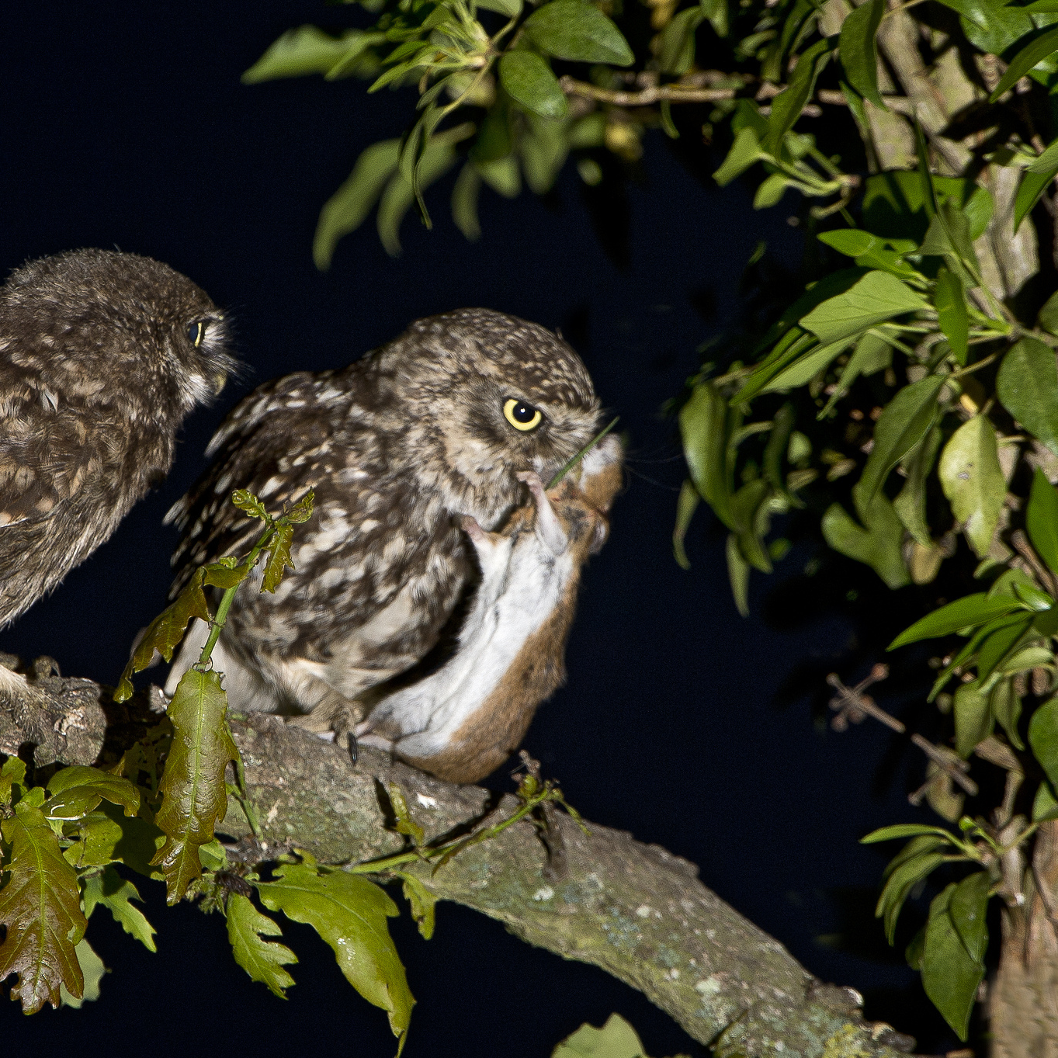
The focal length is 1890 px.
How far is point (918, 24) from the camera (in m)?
0.76
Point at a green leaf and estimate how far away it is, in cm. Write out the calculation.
Pixel: (193, 778)
Edge pixels: (175, 903), (207, 671)
Apparent span = sqrt((207 - 175)^2 + (903 - 671)^2) = 234 px
Physical span: about 7.5 cm
Distance from the camera = focal length * physical span / apparent span = 1890 * 7.5 / 234 = 60.6 cm
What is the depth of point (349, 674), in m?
0.86
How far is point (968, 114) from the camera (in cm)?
75.4
